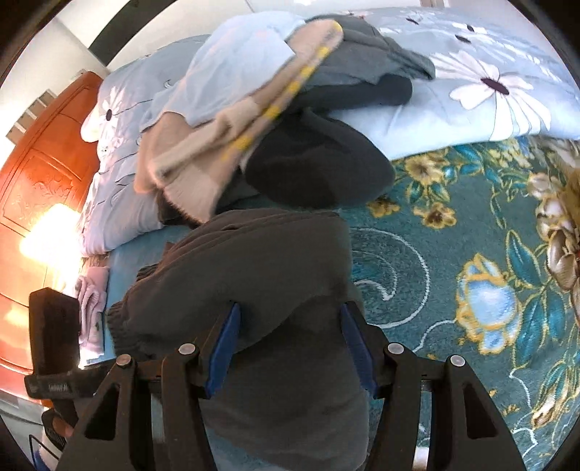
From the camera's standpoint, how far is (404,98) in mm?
179

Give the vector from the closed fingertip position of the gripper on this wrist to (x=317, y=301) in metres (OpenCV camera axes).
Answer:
(0.014, -0.006, -0.008)

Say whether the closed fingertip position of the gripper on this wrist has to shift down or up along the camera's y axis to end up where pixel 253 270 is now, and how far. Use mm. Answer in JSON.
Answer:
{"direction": "up", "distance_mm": 24}

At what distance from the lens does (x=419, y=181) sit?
7.96 inches

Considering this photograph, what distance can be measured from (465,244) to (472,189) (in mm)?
68

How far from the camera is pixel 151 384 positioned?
61mm

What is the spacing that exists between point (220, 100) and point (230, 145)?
6.8cm

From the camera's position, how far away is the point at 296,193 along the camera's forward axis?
0.21 meters

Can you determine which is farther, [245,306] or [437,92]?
[437,92]

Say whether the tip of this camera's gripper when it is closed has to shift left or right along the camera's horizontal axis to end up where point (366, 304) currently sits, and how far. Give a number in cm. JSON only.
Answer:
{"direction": "right", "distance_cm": 6.6}

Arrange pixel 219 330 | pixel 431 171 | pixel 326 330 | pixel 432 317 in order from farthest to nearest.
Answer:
pixel 431 171
pixel 432 317
pixel 326 330
pixel 219 330

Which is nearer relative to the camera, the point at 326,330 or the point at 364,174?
the point at 326,330

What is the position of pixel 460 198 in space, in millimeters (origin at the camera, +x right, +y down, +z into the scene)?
(176, -52, 177)

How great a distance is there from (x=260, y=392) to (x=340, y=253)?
0.10 meters

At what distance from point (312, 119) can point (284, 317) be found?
183 mm

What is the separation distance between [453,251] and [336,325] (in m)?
0.14

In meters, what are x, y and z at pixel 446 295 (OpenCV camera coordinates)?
(0.135, 0.041, 0.155)

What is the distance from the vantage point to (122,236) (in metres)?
0.36

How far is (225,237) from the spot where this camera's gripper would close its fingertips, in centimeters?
5.8

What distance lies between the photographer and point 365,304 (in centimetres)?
18.3

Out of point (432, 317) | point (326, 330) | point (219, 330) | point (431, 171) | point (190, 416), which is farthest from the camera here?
point (431, 171)

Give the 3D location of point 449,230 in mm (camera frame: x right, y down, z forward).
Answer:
(152, -17, 173)

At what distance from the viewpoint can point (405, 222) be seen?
195mm

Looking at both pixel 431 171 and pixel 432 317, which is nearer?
pixel 432 317

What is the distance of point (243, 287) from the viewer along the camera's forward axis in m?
0.12

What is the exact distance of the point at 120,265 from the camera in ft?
1.21

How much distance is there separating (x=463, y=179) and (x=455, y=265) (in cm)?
10.1
